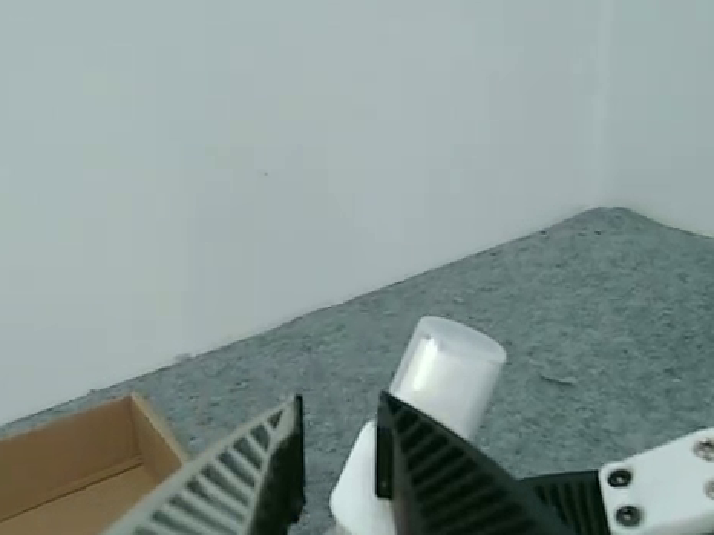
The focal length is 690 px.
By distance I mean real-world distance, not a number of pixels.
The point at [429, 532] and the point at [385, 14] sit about 24.5 inches from each other.
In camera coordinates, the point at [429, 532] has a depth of 3.5 inches.
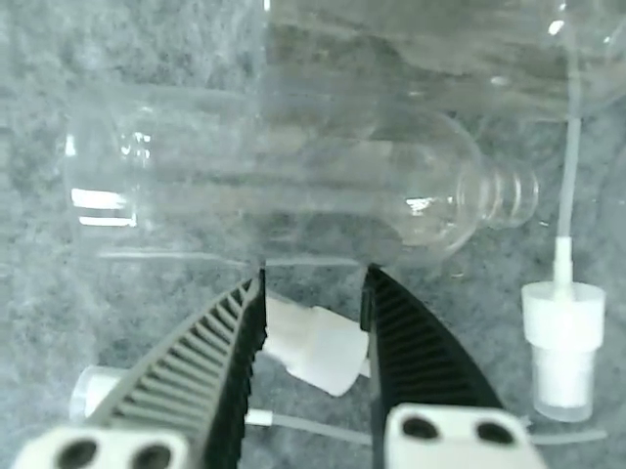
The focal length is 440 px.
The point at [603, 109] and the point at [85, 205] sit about 5.9 inches from each other.
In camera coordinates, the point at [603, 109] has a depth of 4.9 inches.
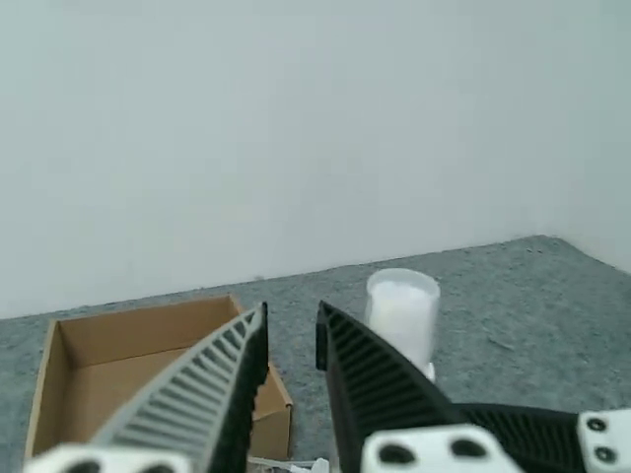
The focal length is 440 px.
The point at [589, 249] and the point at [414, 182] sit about 16.1 inches from each other.
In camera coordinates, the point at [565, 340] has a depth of 22.7 inches.
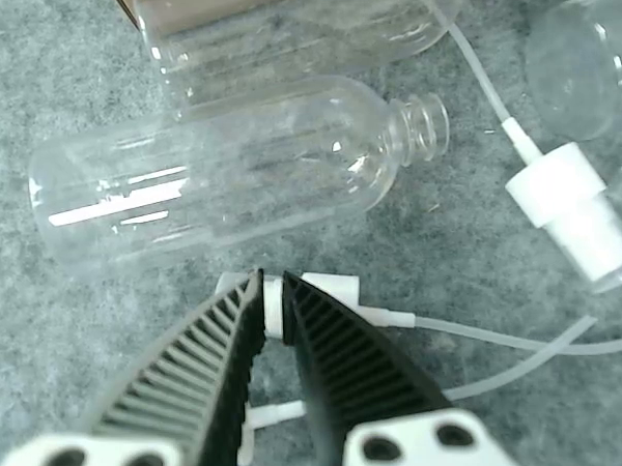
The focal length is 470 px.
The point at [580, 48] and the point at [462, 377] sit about 4.2 inches from each other.
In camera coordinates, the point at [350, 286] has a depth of 5.3 inches.
